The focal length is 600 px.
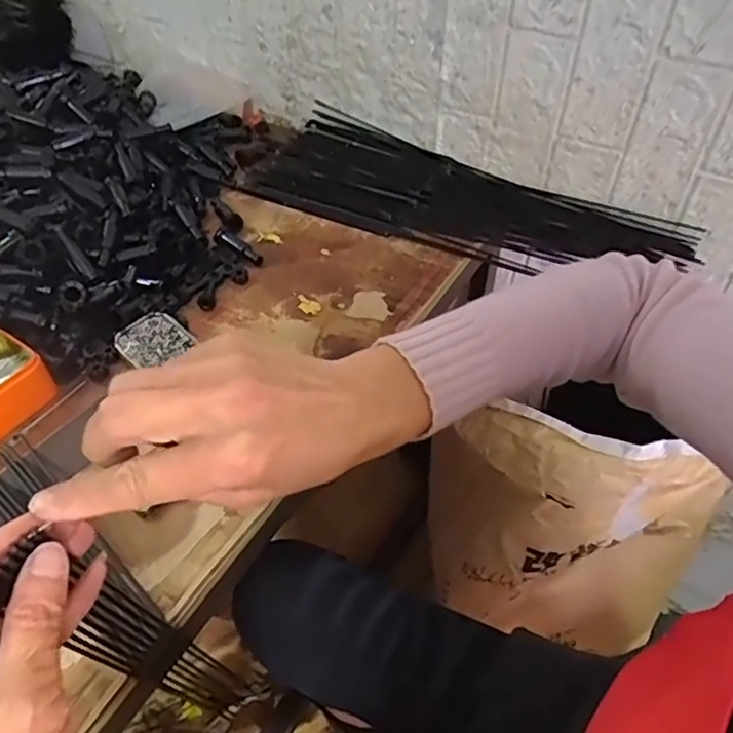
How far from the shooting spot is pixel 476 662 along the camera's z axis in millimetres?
513

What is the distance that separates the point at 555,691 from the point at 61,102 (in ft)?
2.699

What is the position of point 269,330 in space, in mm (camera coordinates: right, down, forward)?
(-99, -37, 609)

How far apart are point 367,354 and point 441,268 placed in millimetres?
371

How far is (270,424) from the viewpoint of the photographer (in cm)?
24.5

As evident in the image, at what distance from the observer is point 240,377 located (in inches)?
9.67

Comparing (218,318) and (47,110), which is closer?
(218,318)

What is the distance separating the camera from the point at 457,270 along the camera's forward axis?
66.2cm

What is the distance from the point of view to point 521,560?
0.781m

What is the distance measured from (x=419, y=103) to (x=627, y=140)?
24.5cm

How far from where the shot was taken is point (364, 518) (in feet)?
3.596

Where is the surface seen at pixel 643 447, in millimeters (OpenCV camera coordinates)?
(294, 86, 637)

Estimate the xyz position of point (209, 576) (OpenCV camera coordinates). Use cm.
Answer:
(-11.8, 15.8, 45.2)

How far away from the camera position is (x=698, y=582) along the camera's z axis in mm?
1039

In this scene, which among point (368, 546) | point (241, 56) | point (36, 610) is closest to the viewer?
point (36, 610)

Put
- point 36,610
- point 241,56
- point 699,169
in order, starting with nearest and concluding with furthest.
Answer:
point 36,610 < point 699,169 < point 241,56

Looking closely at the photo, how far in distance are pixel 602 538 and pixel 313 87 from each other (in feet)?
2.272

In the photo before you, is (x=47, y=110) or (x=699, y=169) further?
(x=47, y=110)

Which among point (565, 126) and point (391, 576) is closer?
point (565, 126)

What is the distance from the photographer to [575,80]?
603mm

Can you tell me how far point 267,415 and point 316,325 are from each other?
377 millimetres

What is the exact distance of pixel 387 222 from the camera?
27.83 inches

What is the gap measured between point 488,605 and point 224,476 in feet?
2.385
